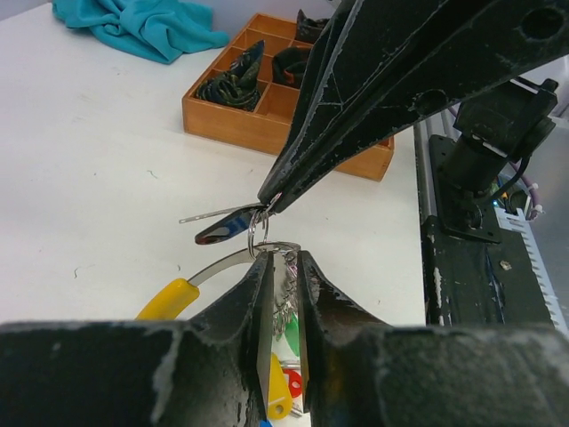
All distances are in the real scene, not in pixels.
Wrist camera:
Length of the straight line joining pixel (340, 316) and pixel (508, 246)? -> 38.8 centimetres
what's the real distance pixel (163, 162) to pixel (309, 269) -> 33.1 centimetres
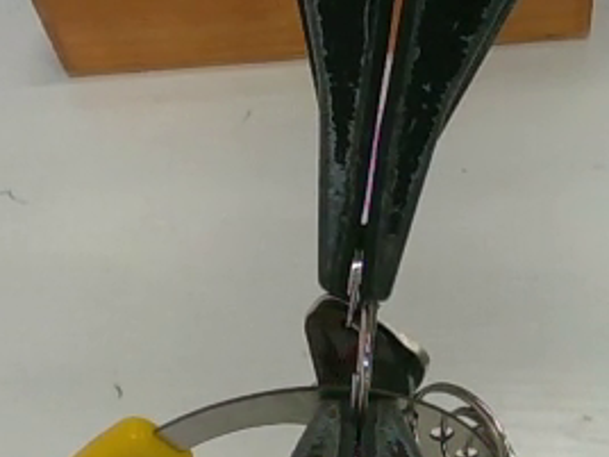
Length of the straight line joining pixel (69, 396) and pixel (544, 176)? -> 20.2 centimetres
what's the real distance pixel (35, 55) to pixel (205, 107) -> 11.7 centimetres
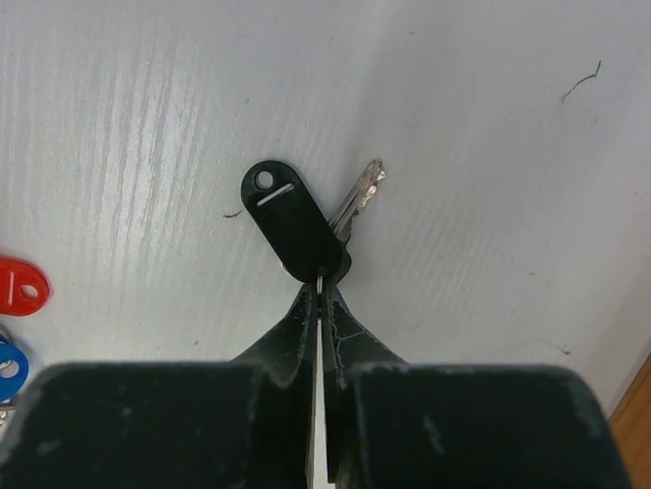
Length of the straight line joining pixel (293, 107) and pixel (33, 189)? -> 9.4 centimetres
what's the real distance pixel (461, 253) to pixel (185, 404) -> 13.9 centimetres
